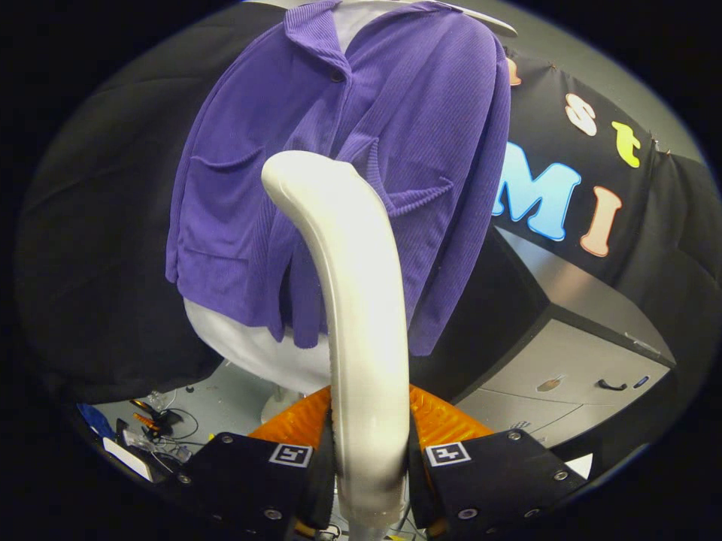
distance camera the white mannequin torso @ (256, 346)
Give it in cm. A rough figure will do.
Answer: ~30 cm
Please compute the straight-line distance between the white mannequin torso @ (256, 346) and the purple ribbed jacket @ (369, 150). Give it in cm. A rough figure will do.
Answer: ~30 cm
How far is the surface at (354, 104) from me, looking through this camera? Give it in cm. A rough figure will do.
Answer: ~17 cm
Does the camera see the surface at (544, 215) from a shorter distance than the purple ribbed jacket @ (369, 150)? Yes or no?
Answer: no
Give me the range from the camera to the surface at (380, 182). Give it in cm. A rough figure will do.
Answer: ~19 cm
What distance is the surface at (411, 275) from the camera at? Give it in cm. A rough figure will do.
Answer: ~23 cm
